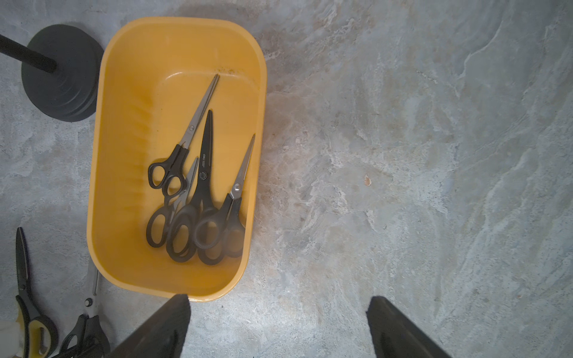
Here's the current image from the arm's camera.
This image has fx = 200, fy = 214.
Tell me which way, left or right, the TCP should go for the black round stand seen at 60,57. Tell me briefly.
From what I can see, left.

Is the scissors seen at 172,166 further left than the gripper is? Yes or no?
yes

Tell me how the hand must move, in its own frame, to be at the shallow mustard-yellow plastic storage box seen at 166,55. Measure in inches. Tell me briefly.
Move 5.1 inches left, 4.5 inches up and 8.1 inches forward.

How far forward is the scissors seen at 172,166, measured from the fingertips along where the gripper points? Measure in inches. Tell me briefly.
7.0 inches.

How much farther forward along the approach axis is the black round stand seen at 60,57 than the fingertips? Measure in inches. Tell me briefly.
It's 9.2 inches.

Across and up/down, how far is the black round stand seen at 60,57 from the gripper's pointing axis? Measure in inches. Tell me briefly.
It's 11.0 inches left and 4.5 inches up.

